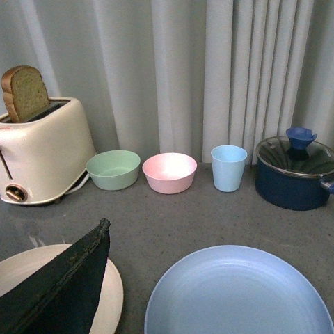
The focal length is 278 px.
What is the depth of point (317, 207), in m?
0.544
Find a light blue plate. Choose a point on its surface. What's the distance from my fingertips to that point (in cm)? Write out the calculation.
Where the fingertips would meet: pixel (221, 232), depth ≈ 10.0 cm
Light blue plate: pixel (238, 293), depth ≈ 37.8 cm
Ahead = object depth - fingertip depth = 37.8 - 10.0 = 27.8 cm
Right of the fingertips ≈ 4.5 cm
Down from the fingertips ≈ 14.6 cm
Distance = √(ahead² + right² + down²) = √(27.8² + 4.5² + 14.6²) = 31.7 cm
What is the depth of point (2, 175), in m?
0.499
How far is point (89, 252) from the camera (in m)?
0.082
